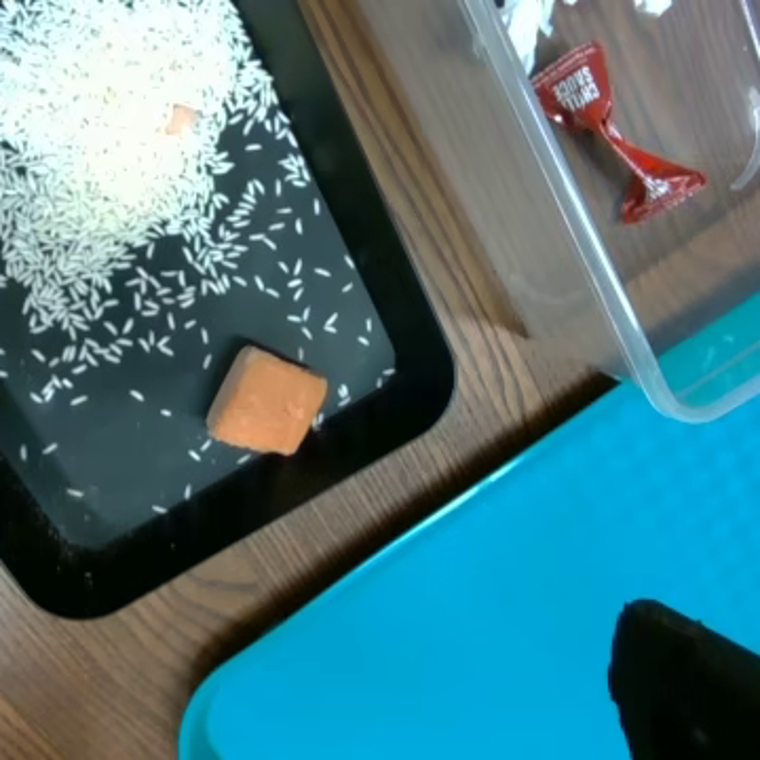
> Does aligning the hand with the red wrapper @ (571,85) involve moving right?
Yes.
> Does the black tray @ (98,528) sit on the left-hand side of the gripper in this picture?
Yes.
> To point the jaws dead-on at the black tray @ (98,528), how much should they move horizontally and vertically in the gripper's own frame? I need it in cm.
Left 8.1 cm, then down 11.3 cm.
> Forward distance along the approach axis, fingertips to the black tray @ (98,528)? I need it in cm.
~16.5 cm.
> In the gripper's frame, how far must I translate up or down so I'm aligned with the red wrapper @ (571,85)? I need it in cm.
Up 5.9 cm.
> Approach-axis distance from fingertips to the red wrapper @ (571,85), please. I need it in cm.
~23.2 cm.
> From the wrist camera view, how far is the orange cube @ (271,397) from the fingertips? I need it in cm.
~18.0 cm.
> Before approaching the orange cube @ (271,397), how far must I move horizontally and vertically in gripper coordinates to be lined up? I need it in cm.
Left 0.7 cm, then down 5.3 cm.
